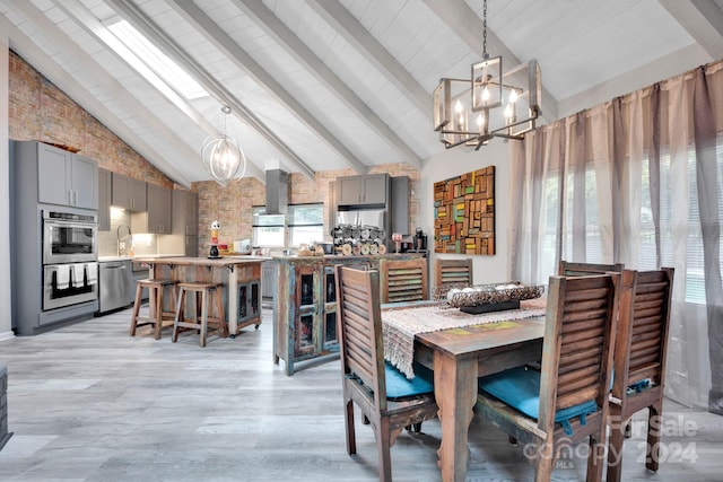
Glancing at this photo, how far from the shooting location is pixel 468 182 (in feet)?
13.6

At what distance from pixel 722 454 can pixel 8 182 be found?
20.7 feet

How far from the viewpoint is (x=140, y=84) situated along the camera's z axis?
4910 mm

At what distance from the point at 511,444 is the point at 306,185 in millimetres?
5305

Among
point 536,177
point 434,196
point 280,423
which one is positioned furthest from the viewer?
point 434,196

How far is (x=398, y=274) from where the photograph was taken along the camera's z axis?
2.33 meters

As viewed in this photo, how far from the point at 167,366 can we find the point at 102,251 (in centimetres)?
384

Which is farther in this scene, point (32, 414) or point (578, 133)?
point (578, 133)

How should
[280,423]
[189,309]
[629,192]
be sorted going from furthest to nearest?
1. [189,309]
2. [629,192]
3. [280,423]

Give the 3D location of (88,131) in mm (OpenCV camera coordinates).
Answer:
(-4500, -1807, 5320)

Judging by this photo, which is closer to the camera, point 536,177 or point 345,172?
point 536,177

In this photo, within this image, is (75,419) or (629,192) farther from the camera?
(629,192)

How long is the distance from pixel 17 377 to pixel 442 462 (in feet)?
10.8

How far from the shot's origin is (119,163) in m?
5.86

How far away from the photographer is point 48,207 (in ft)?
12.5

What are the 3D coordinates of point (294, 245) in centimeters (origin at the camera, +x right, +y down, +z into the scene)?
(-134, 9, 641)

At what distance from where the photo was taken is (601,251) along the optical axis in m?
2.59

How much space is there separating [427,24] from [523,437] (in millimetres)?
3182

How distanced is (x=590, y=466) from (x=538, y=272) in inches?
83.6

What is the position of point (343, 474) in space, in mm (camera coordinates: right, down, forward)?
(-84, 1119, 1543)

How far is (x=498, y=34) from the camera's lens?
8.97ft

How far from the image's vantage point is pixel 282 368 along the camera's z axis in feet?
9.29

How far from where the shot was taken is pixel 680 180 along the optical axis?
2.16 metres
